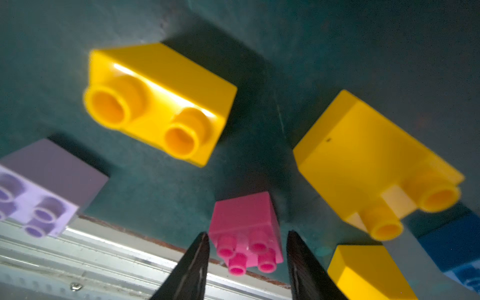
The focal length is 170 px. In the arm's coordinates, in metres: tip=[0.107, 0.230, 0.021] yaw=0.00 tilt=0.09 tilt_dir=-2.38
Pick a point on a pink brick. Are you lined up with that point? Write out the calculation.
Pink brick: at (241, 215)
Spot straight below the gripper: (244, 243)
Error right in the image ≈ -0.001 m
Error up in the image ≈ 0.021 m
Image right, in the arm's axes = (cos(yaw), sin(yaw)) = (cos(0.00), sin(0.00)) = (1.000, 0.000)
Image up, in the arm's axes = (-sin(yaw), cos(yaw)) = (0.000, 1.000)
Move = error right · image right + error up · image up = -0.001 · (1.000, 0.000) + 0.021 · (0.000, 1.000) = (-0.001, 0.021) m
New position = tip + move = (0.107, 0.230) + (-0.001, 0.021) = (0.106, 0.251) m
Distance to move = √((-0.001)² + 0.021²) = 0.021 m
Lined up (within 0.02 m)? 0.021 ≥ 0.02, so no
